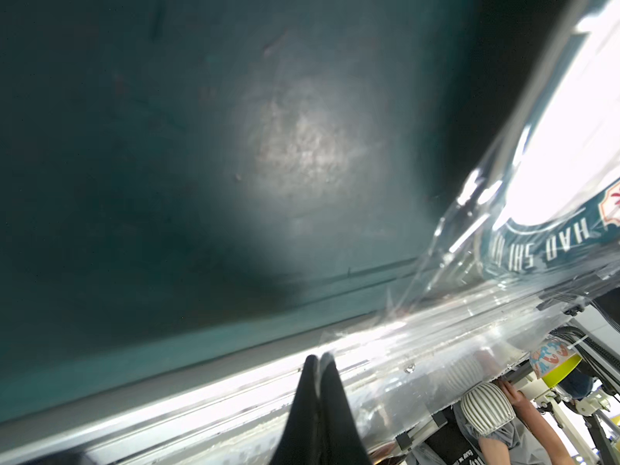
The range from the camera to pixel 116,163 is 4.5cm.
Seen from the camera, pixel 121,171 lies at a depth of 4.5cm.
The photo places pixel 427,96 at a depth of 5.1cm.
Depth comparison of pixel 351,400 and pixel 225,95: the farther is pixel 351,400.
